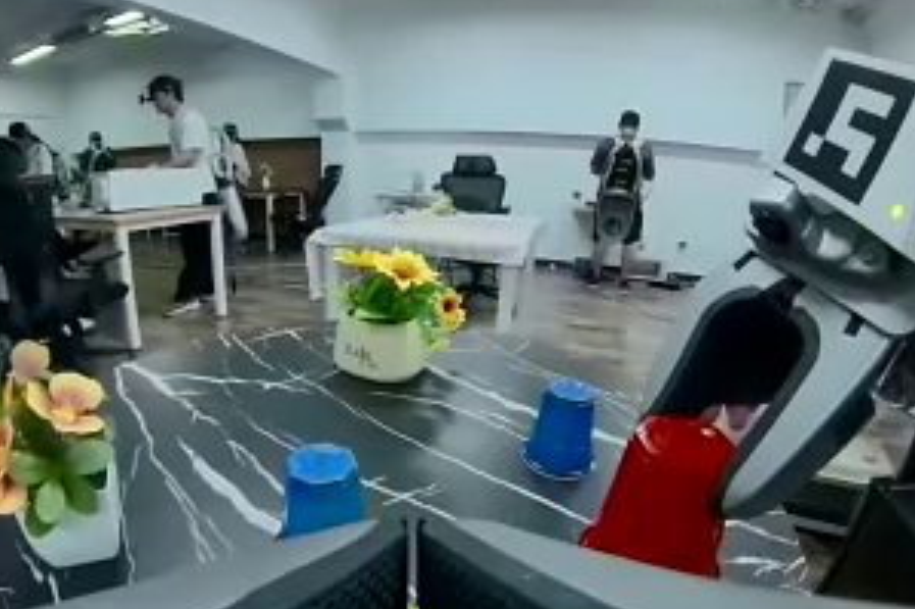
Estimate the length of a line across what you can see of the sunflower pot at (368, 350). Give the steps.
Actual size: about 12.4 cm
Edges: (334, 343), (425, 356)
Size in pixels = sqrt((425 - 334)^2 + (356 - 343)^2) = 92 px
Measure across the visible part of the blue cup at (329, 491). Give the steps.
Actual size: about 5.1 cm
Edges: (286, 491), (362, 491)
Size in pixels = 362 - 286 = 76 px
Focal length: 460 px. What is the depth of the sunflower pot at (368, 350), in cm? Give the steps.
Depth = focal length * actual size / size in pixels = 460 * 12.4 / 92 = 62.0 cm
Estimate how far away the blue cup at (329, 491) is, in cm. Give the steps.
Depth = focal length * actual size / size in pixels = 460 * 5.1 / 76 = 30.9 cm
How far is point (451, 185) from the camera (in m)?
3.715
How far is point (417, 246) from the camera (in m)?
1.763
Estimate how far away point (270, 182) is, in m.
5.762
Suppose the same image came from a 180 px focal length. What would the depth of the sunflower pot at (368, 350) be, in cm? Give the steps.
Depth = focal length * actual size / size in pixels = 180 * 12.4 / 92 = 24.3 cm
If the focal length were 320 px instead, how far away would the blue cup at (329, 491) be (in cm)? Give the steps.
Depth = focal length * actual size / size in pixels = 320 * 5.1 / 76 = 21.5 cm
